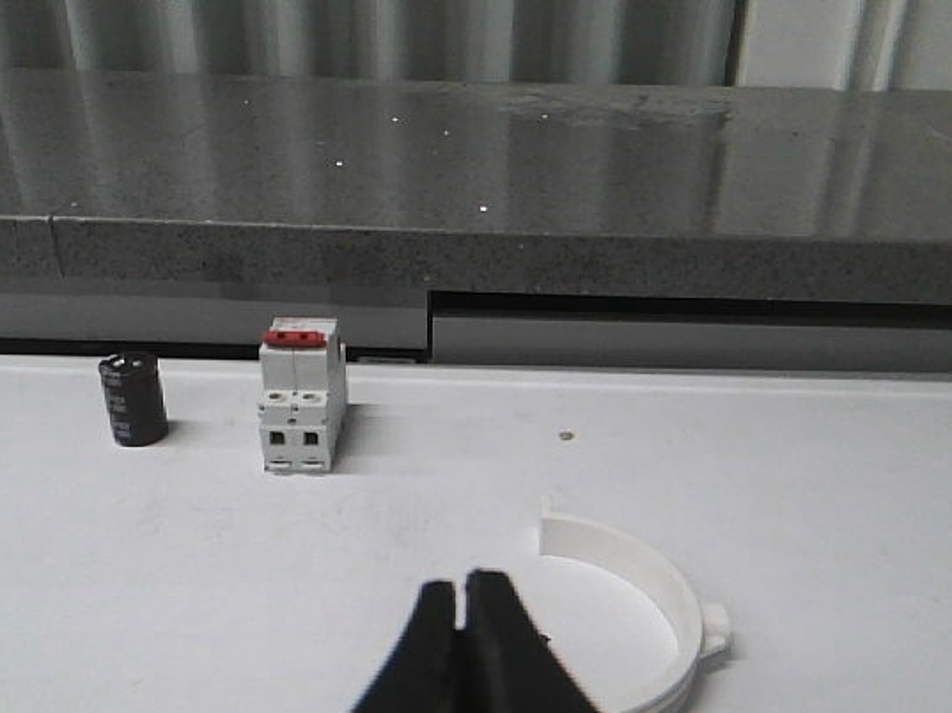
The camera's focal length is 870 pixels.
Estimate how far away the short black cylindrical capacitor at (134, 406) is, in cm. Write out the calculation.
Real size ≈ 5.2 cm
Endpoints: (126, 351), (141, 444)
Size in the image = √((141 - 126)² + (444 - 351)²) = 94 px
Depth = focal length × real size / size in the image = 870 × 5.2 / 94 = 48.1 cm
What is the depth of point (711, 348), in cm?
58.5
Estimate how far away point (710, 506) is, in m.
0.449
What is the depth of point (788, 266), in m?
0.536
